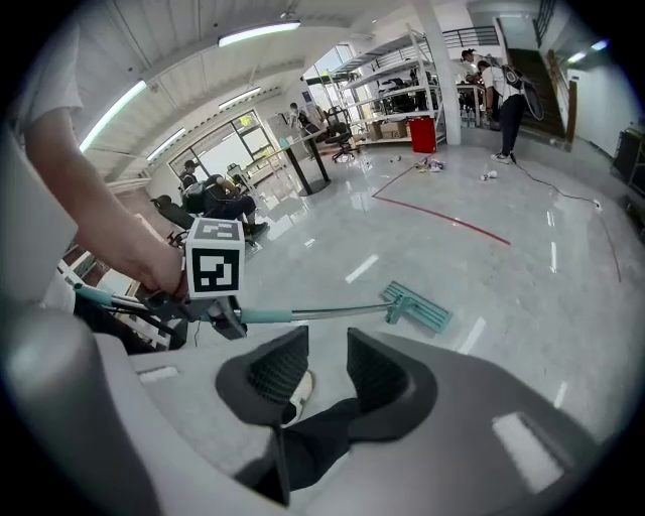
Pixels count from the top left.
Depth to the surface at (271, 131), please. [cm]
approx. 376.4 centimeters
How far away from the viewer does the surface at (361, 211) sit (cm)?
approx. 126.9 centimeters
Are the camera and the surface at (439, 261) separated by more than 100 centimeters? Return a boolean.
false
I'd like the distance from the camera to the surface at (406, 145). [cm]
approx. 205.2 centimeters
